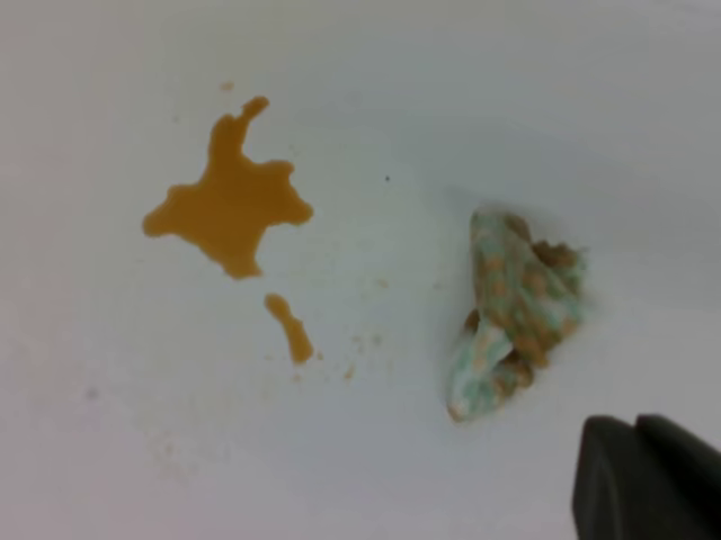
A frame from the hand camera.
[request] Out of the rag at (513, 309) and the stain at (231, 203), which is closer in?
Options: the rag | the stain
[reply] the rag
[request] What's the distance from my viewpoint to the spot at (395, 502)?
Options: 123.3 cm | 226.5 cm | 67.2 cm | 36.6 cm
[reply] 36.6 cm
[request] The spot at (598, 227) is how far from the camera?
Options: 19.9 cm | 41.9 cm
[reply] 41.9 cm
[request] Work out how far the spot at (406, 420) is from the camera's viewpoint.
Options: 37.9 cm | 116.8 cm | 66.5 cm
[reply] 37.9 cm
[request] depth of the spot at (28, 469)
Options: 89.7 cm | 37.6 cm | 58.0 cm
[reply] 37.6 cm
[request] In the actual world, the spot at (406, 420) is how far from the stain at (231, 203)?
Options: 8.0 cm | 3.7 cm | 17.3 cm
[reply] 17.3 cm
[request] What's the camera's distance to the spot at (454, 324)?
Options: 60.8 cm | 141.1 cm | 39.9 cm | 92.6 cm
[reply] 39.9 cm
